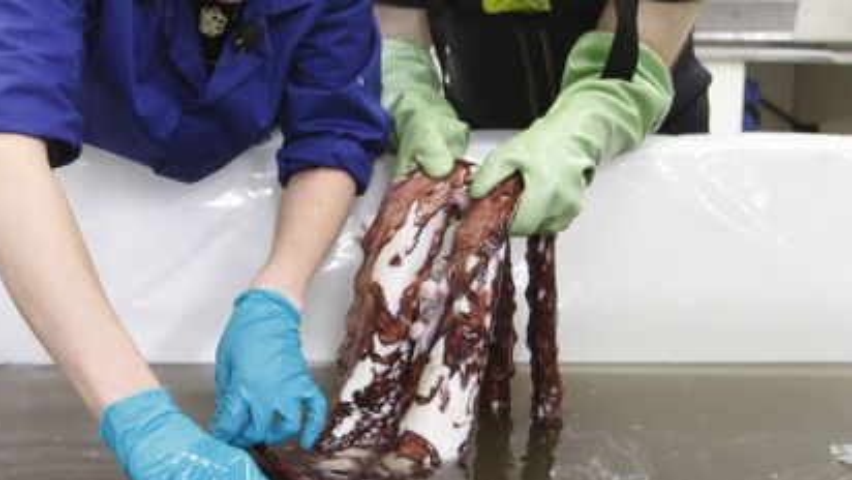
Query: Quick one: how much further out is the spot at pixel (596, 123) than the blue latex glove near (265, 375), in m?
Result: 0.22 metres.
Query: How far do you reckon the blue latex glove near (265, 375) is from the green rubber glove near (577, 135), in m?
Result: 0.43 metres.
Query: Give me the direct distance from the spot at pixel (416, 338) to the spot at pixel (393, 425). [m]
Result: 0.09 metres.
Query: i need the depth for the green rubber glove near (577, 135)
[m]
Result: 1.64 metres.
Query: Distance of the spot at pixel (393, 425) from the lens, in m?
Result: 1.60 metres.
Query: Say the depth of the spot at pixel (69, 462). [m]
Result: 1.60 metres.
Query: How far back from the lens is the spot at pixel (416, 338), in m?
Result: 1.59 metres.
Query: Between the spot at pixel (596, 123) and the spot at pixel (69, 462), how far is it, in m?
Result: 0.64 metres.
